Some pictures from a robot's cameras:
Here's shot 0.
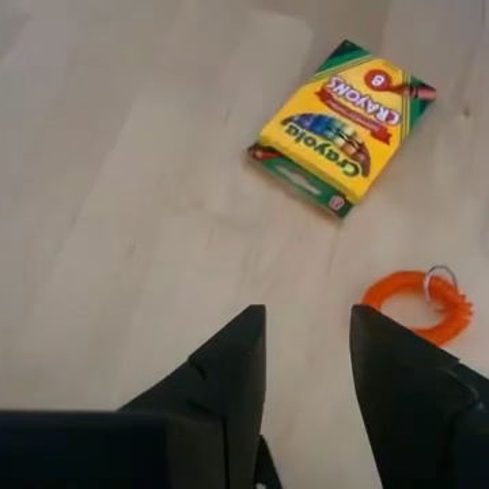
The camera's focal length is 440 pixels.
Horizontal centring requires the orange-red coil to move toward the left.
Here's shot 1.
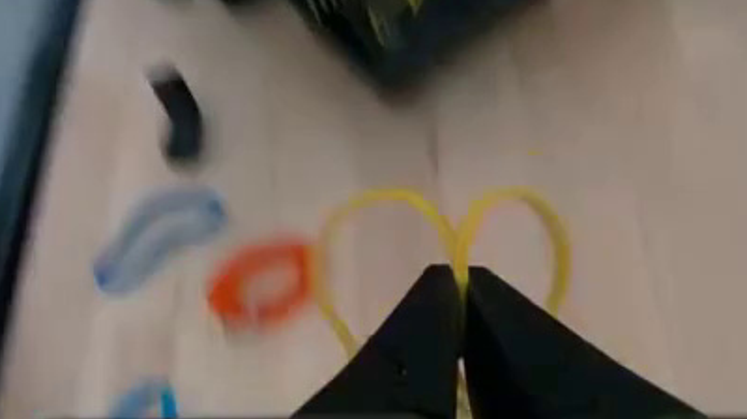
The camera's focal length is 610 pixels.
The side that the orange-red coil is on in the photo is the left.
